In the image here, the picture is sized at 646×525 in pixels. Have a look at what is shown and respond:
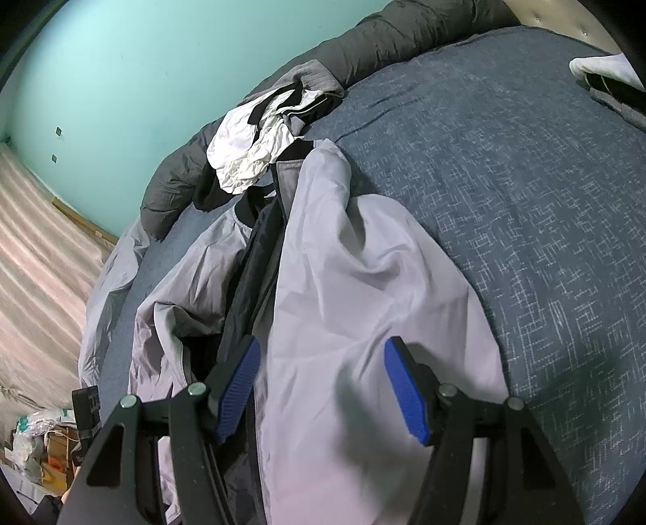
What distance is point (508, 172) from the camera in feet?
0.60

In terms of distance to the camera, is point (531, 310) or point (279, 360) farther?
point (279, 360)

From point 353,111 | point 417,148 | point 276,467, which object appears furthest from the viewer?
point 353,111

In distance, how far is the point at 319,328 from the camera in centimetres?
18.0

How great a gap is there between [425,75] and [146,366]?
84.2 centimetres

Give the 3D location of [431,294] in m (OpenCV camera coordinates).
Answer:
(0.063, 0.010, 0.135)

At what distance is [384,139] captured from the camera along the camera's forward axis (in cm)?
34.0

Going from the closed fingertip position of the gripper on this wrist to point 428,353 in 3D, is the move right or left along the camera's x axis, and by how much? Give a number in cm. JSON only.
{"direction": "right", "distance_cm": 5.8}

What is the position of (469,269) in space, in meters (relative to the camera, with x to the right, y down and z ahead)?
(0.118, -0.006, 0.175)

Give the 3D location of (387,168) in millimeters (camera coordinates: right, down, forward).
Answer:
(85, -143, 299)

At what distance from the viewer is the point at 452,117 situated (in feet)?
0.89

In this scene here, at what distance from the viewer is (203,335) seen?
0.31 metres

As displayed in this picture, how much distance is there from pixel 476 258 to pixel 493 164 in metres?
0.12

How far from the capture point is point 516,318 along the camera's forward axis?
13.1 centimetres

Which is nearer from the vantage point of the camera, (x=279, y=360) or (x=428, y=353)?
(x=428, y=353)

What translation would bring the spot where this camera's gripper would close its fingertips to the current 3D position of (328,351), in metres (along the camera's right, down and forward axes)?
(0.003, 0.015, 0.036)

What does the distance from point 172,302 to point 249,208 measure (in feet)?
0.66

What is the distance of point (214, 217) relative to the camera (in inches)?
23.95

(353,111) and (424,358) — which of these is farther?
(353,111)

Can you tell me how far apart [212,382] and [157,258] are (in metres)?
1.02

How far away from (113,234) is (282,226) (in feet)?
6.99

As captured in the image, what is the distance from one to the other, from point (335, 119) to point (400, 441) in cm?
60.8

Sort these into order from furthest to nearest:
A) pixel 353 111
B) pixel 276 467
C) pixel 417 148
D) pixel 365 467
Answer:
1. pixel 353 111
2. pixel 417 148
3. pixel 276 467
4. pixel 365 467

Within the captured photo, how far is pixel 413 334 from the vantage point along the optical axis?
0.13m

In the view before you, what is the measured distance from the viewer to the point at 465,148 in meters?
0.23

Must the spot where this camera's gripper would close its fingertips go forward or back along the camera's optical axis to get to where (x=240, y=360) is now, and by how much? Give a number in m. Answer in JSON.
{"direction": "back", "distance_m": 0.036}

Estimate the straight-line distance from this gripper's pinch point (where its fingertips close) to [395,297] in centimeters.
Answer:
5.4
